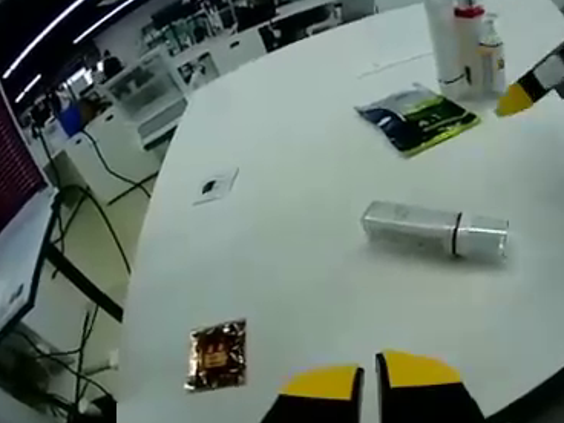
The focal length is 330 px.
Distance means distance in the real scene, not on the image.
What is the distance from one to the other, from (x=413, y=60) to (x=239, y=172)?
0.40 m

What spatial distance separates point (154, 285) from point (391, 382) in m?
0.36

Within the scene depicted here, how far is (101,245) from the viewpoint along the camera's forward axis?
7.486 feet

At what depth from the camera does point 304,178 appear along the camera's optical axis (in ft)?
1.30

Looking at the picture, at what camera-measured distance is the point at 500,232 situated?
20.0cm

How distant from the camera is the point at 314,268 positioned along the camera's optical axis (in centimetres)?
29.0

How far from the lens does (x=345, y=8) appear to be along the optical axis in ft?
6.44

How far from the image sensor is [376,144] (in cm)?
38.4

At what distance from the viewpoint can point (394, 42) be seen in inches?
26.51

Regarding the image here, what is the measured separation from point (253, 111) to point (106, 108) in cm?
220.0

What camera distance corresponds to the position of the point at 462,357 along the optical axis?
0.17m

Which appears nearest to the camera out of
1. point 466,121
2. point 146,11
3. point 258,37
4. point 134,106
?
point 466,121

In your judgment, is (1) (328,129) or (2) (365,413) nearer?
(2) (365,413)

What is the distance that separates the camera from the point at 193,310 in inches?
12.63

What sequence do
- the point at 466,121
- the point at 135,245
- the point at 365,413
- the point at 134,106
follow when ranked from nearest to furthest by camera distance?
the point at 365,413 → the point at 466,121 → the point at 134,106 → the point at 135,245

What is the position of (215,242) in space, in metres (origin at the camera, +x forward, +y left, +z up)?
(0.384, 0.081, -0.037)

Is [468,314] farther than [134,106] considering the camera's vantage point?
No

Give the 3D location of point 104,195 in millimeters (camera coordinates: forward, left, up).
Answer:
(2613, 1630, 133)

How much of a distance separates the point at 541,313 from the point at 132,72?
2.03 m

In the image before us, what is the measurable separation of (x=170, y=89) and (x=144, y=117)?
0.24 metres

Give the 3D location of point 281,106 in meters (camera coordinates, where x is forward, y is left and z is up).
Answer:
(0.607, 0.008, 0.202)

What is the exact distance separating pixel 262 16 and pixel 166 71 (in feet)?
3.33

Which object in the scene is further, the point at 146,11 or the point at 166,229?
the point at 146,11
